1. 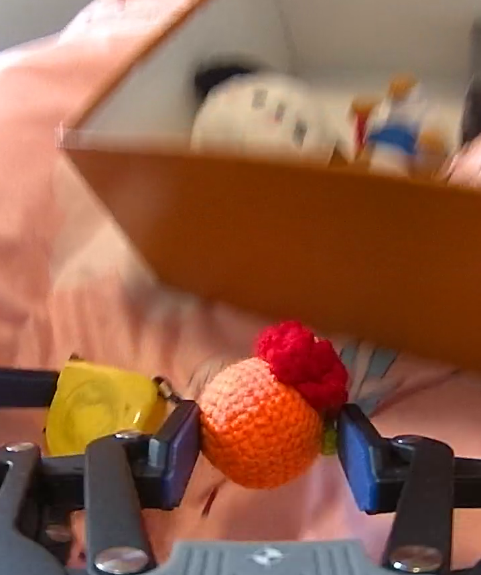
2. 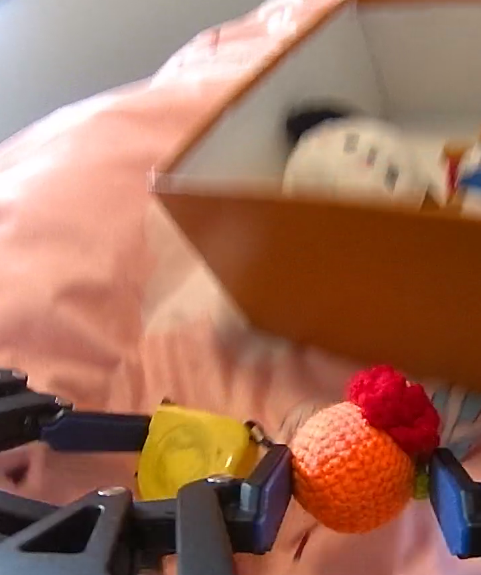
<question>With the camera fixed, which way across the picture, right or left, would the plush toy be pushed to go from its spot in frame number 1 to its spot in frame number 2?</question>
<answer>Right</answer>
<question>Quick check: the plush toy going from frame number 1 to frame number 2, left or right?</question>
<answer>Right</answer>
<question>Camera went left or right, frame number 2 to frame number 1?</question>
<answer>Right</answer>
